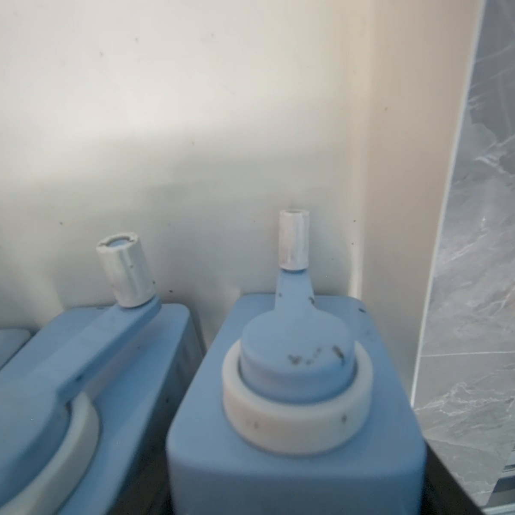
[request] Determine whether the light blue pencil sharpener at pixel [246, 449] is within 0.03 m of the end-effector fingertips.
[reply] No
